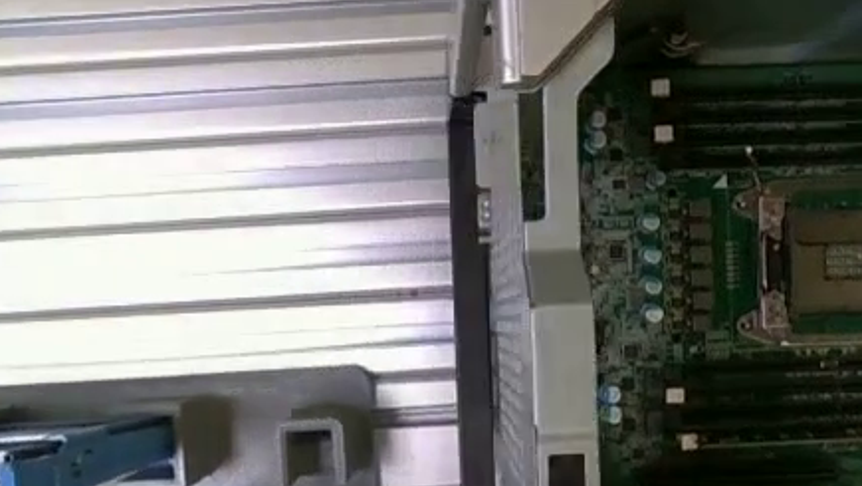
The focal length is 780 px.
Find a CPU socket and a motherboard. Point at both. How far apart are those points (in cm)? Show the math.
CPU socket: at (859, 270), depth ≈ 35.8 cm
Motherboard: at (827, 244), depth ≈ 35.8 cm
Gap in the image plane ≈ 1.9 cm
Depth gap = 35.8 − 35.8 = 0.0 cm
Distance = √(gap in the image plane² + depth gap²) = √(1.9² + 0.0²) = 1.9 cm
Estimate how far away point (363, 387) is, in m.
0.373
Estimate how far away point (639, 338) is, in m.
0.360
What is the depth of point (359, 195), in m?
0.373
